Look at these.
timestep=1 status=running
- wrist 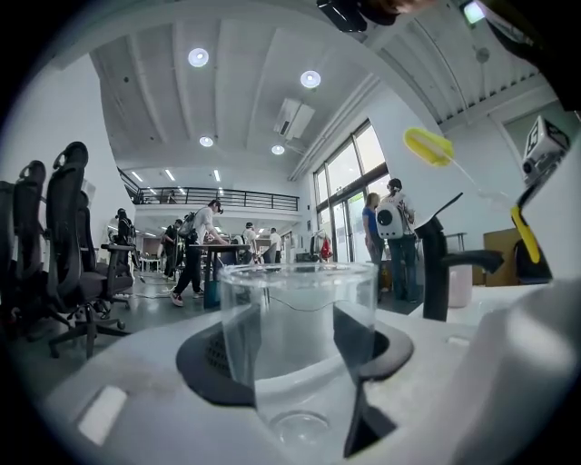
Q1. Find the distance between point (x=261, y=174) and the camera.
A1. 19.6 ft

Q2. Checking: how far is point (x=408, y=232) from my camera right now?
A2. 4.5 ft

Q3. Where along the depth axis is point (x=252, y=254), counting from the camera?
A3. 10.1 ft

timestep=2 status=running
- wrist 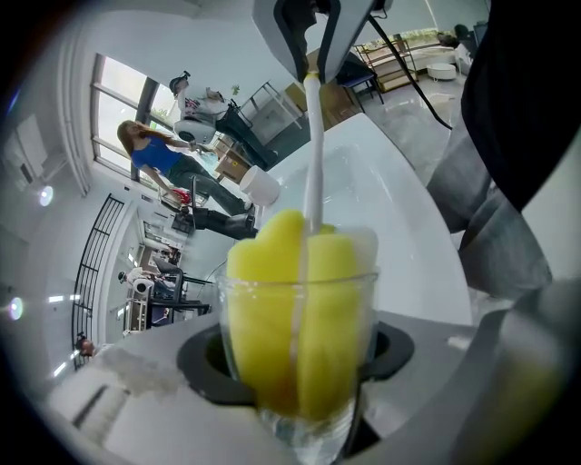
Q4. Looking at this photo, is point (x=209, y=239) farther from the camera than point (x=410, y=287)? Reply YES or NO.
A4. YES

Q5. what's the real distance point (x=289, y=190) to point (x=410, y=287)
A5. 1.1 ft

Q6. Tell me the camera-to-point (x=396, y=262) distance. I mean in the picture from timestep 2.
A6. 0.6 ft

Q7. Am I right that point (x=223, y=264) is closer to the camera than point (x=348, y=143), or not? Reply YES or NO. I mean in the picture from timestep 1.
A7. YES

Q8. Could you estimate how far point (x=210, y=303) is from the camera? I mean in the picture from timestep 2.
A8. 4.8 ft

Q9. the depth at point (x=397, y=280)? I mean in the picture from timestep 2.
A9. 0.5 ft

